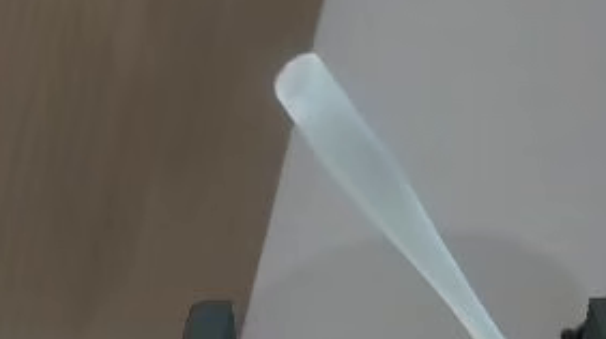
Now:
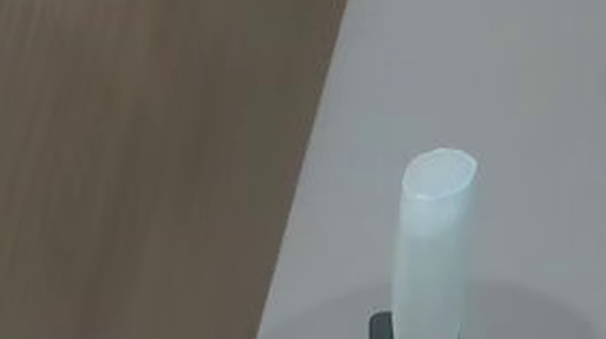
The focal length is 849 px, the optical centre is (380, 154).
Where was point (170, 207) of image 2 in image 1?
[166, 167]
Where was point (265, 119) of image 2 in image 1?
[255, 81]
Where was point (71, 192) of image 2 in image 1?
[73, 152]
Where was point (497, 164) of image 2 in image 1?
[479, 121]
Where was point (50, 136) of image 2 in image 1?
[51, 99]
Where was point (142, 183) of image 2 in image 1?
[139, 144]
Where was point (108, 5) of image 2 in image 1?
out of view
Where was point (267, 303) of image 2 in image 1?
[261, 260]
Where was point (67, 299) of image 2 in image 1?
[72, 254]
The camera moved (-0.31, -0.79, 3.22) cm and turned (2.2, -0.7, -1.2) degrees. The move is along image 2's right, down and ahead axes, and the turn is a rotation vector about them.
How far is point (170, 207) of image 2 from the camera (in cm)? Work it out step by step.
Same point in image 1: (166, 167)
Lens distortion: small
Corrected for the turn = (166, 167) rotated by (-2.2, 0.7, 1.2) degrees = (176, 195)
Parallax in y = 195 - 207 = -12 px
Pixels from centre = 195 - 154 = 41 px
Depth = (focal length × move down - pixels from centre × move ahead) / parallax = (849 × (-0.79) - 41 × 3.22) / (-12) = (-670.71 - 132.02) / (-12) = -802.73 / (-12) = 66.9 cm
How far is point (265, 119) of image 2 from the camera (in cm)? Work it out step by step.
Same point in image 1: (255, 81)
Lens distortion: small
Corrected for the turn = (255, 81) rotated by (-2.2, 0.7, 1.2) degrees = (267, 111)
Parallax in y = 111 - 119 = -8 px, too small to triangulate
Depth ≈ 77.9 cm
